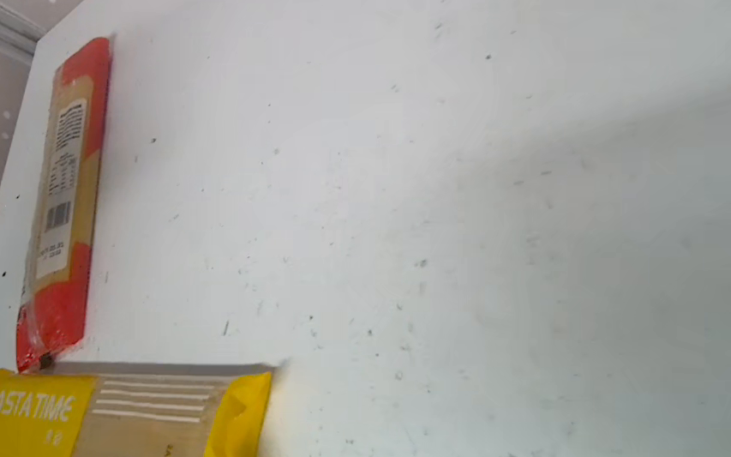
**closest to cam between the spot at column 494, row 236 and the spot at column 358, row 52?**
spot at column 494, row 236

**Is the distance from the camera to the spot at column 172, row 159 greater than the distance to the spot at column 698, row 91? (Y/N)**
Y.

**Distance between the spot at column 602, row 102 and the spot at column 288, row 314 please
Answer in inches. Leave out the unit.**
7.3

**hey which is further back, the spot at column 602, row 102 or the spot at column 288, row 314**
spot at column 288, row 314

